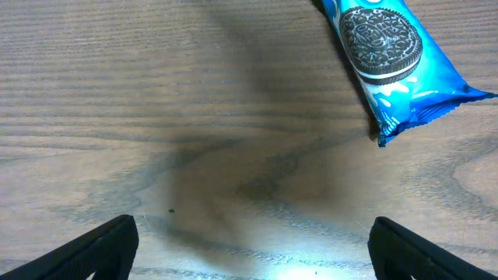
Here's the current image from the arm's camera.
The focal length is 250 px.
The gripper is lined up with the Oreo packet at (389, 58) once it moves 7 cm right and 5 cm up.
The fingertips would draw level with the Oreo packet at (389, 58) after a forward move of 6 cm.
